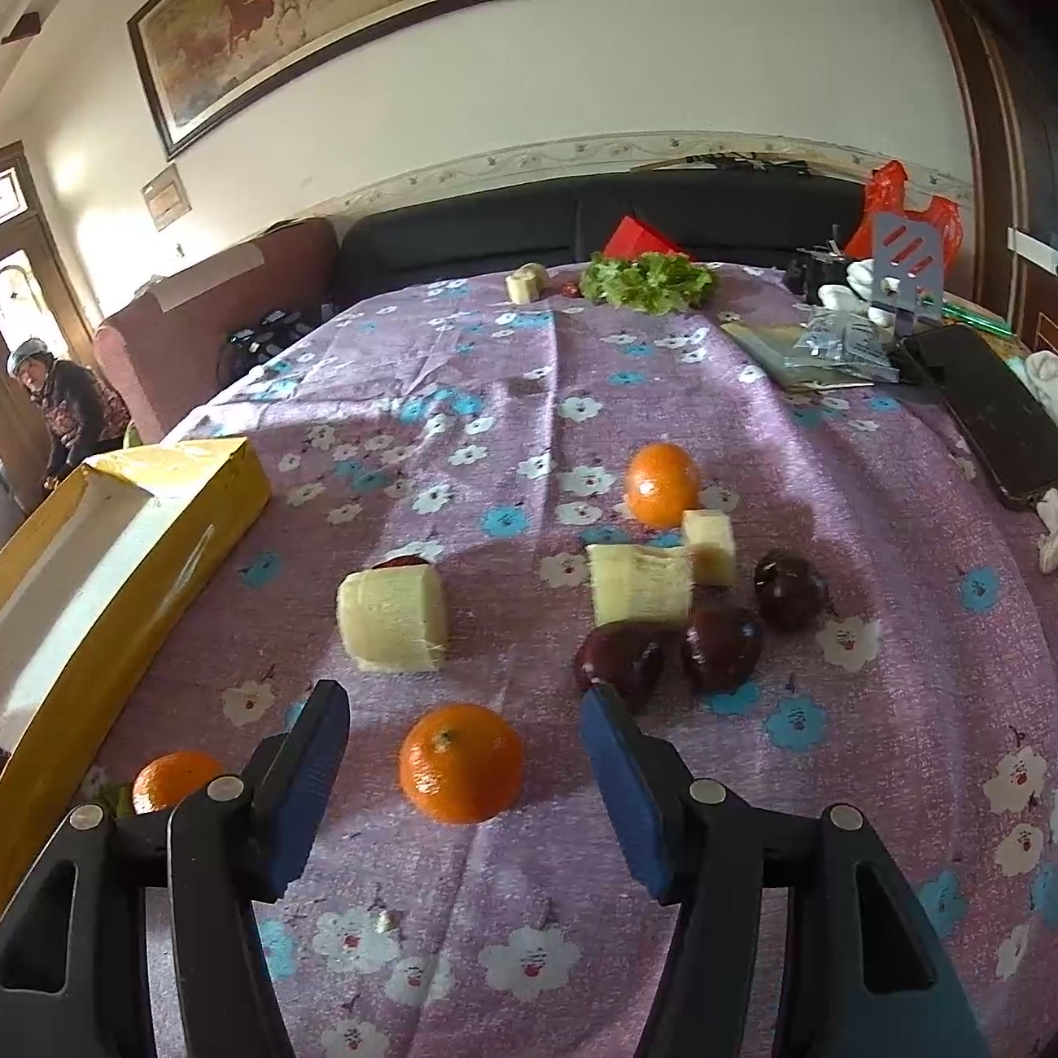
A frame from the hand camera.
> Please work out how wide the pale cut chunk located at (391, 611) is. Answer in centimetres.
3.7
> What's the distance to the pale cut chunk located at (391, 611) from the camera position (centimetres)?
16.4
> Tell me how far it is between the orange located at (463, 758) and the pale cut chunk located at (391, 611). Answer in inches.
2.3
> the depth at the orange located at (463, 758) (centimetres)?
12.3
